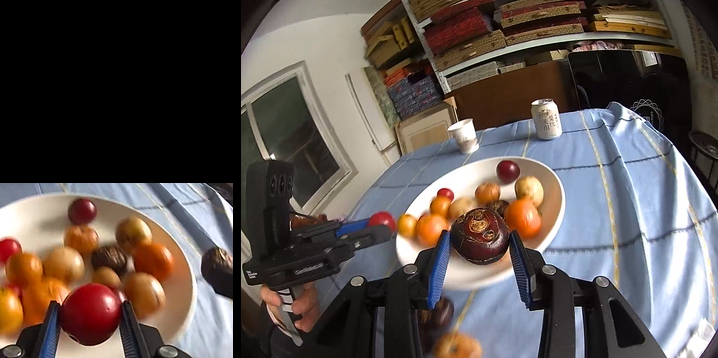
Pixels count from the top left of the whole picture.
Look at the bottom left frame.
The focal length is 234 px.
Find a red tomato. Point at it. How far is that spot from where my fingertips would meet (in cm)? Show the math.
Where the fingertips would meet: pixel (88, 311), depth: about 13.1 cm
Red tomato: pixel (91, 318), depth: about 10.7 cm
Forward = object depth - fingertip depth = 10.7 - 13.1 = -2.4 cm
Right of the fingertips: about 0.1 cm
Down from the fingertips: about -0.3 cm
Straight-line distance = sqrt(forward^2 + right^2 + down^2) = sqrt((-2.4)^2 + 0.1^2 + (-0.3)^2) = 2.4 cm
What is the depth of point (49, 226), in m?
0.315
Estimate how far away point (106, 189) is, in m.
0.431
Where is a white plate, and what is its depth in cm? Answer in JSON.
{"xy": [184, 266], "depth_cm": 25.8}
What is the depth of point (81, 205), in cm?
30.5
